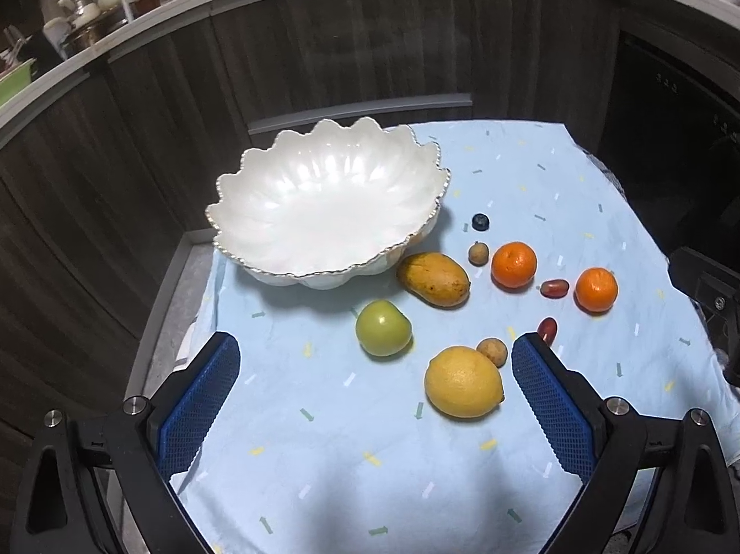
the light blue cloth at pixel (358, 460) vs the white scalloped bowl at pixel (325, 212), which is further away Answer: white scalloped bowl
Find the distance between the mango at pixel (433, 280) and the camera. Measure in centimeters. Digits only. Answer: 31.2
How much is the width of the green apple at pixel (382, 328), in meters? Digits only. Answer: 0.050
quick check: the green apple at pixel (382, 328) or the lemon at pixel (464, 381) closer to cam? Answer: lemon
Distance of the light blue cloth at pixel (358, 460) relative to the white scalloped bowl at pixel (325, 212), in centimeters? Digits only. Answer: 29.9
